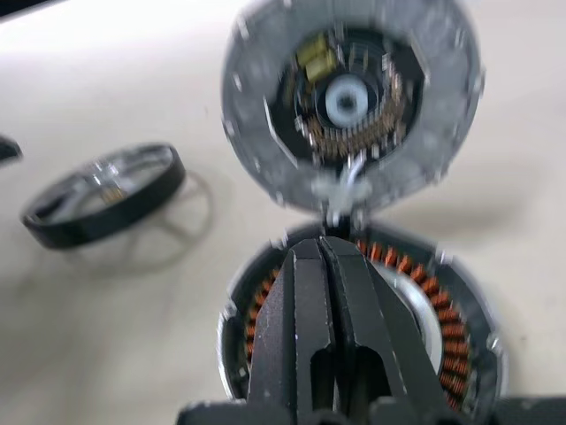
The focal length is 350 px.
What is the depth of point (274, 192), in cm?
14.3
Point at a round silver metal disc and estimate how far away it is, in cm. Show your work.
Location: (347, 93)
Endpoints: (347, 75), (347, 127)
Apparent size = 127 - 75 = 52 px
Real size ≈ 1.8 cm
Depth = focal length * real size / apparent size = 350 * 1.8 / 52 = 12.1 cm
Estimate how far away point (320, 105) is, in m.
0.130
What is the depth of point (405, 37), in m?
0.116
